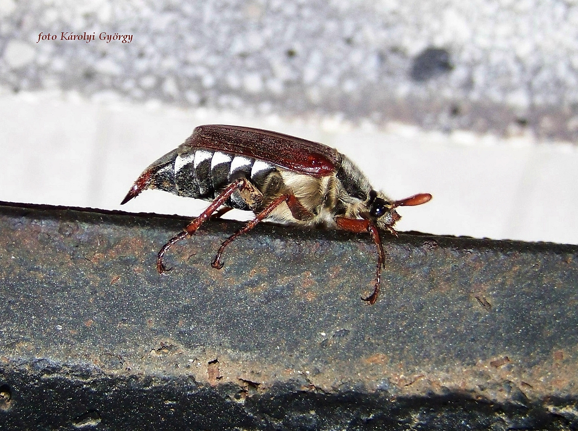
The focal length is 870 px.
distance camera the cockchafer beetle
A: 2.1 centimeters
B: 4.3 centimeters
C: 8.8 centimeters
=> C
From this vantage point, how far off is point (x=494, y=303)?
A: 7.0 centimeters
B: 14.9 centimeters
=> A
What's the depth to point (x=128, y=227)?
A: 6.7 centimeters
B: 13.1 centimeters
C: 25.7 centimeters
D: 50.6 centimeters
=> A
